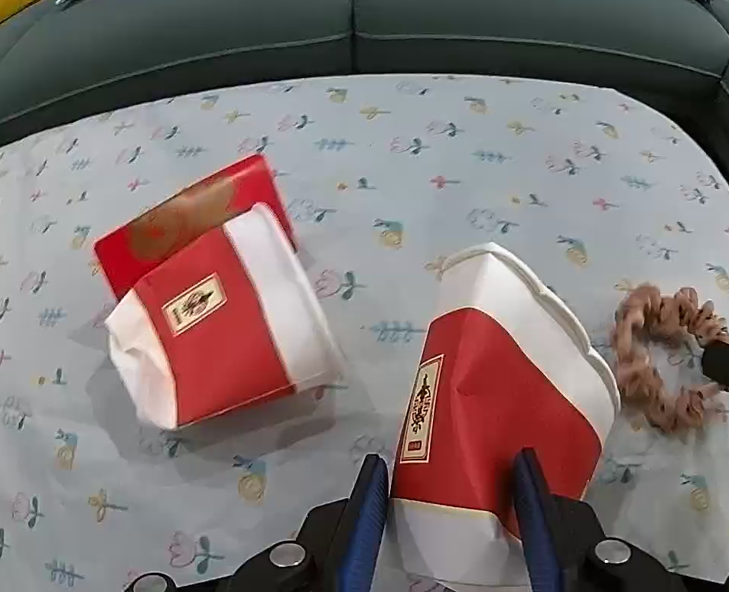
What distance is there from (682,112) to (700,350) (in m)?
0.829

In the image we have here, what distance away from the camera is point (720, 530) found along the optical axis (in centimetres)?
14.5

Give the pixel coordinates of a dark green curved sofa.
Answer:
[370,7]

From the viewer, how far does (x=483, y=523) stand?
92 mm

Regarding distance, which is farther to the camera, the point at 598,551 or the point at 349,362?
the point at 349,362

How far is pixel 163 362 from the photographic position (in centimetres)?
17.8

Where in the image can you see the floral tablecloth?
[26, 535]

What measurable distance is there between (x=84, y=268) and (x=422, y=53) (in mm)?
598

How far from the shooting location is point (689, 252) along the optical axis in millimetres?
229

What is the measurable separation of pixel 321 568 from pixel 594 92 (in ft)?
1.243

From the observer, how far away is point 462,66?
0.679 metres

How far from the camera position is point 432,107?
11.92 inches

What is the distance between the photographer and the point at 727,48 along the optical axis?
0.598 metres

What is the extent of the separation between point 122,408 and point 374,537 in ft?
0.510

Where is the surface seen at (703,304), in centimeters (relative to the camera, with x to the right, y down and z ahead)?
(16.6, 0.1, 18.9)

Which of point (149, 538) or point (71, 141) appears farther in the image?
point (71, 141)

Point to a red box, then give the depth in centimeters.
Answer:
[179, 213], 19.6 centimeters

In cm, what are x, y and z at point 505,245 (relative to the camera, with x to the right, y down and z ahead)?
(7.1, -2.7, 23.3)

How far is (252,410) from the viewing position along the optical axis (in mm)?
192

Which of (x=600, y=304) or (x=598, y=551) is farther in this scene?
(x=600, y=304)
